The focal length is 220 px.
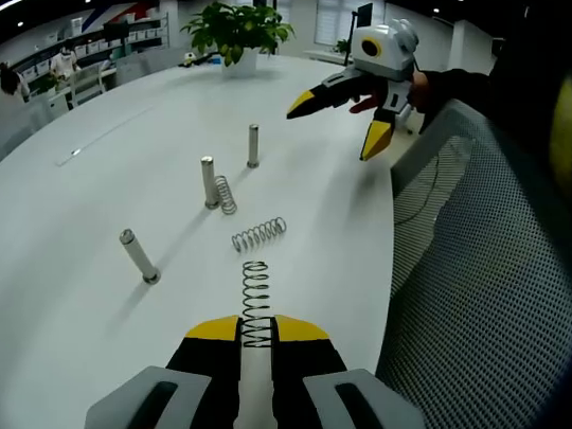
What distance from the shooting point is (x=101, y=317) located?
4.98 inches

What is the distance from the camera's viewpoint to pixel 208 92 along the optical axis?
562mm

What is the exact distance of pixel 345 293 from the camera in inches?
7.06

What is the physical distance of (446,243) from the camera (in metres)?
0.19

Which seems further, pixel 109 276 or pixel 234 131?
pixel 234 131

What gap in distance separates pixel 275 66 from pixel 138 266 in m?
1.22

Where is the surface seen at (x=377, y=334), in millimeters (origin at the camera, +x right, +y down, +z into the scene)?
(77, 97, 154)

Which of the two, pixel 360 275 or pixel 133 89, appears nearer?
pixel 360 275

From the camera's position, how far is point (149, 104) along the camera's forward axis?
494 mm

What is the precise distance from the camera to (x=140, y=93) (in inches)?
23.59

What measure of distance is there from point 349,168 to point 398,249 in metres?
0.14

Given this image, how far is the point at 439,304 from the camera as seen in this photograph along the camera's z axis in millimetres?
153

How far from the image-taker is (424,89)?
23.9 cm

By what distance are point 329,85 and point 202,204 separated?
0.739 ft

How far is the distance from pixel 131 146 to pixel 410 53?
0.45m

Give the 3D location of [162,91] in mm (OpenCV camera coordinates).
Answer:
(-405, -420, 592)

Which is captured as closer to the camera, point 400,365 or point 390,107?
point 400,365
